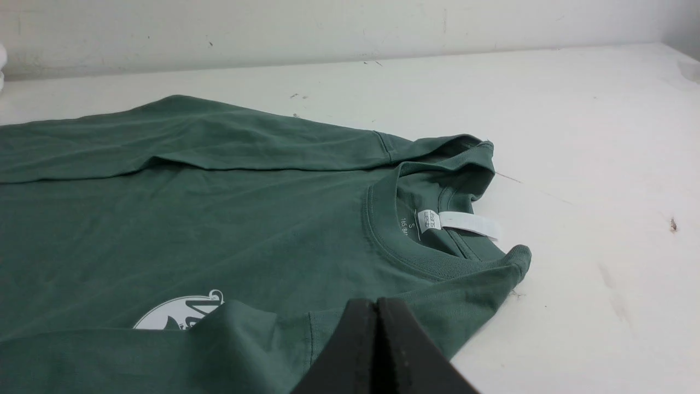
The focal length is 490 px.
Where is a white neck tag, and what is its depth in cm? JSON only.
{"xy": [462, 220], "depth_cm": 38.2}
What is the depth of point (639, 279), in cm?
33.9
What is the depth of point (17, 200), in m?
0.411
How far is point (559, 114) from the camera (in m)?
0.552
